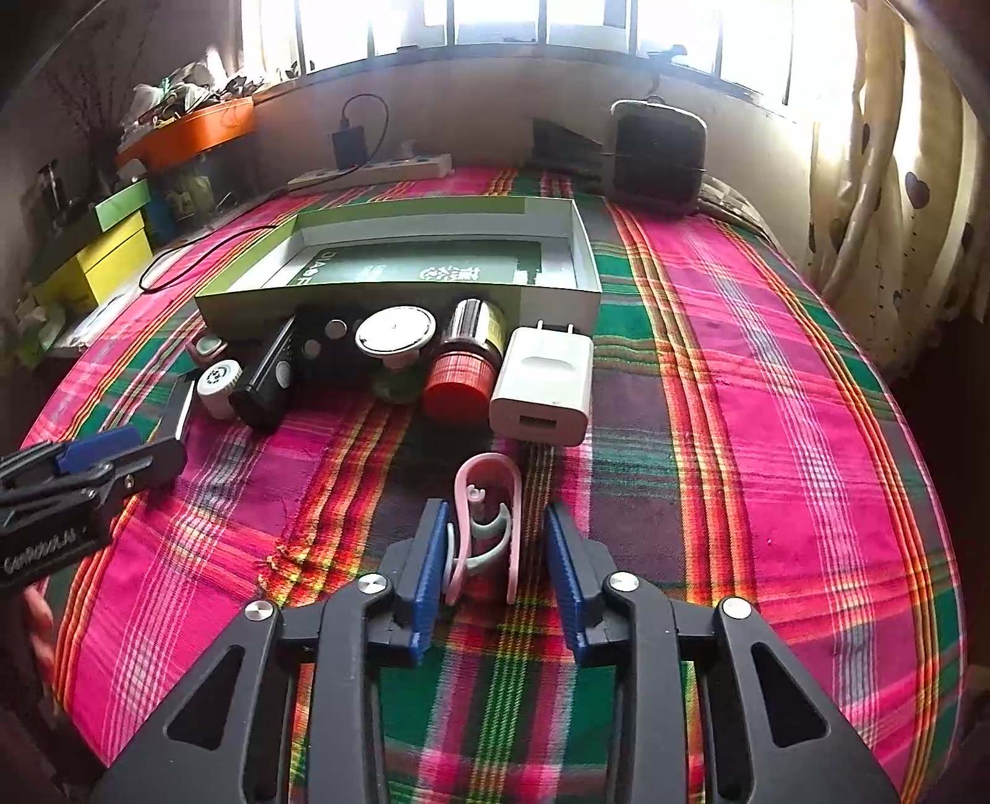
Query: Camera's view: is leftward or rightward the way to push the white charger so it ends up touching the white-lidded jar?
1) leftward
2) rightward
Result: 1)
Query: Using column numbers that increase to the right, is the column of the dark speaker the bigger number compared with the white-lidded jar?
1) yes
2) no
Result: 1)
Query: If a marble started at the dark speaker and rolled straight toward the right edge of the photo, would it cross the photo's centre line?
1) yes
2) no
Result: 2)
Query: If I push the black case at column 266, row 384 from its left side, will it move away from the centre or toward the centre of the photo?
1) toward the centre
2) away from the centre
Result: 1)
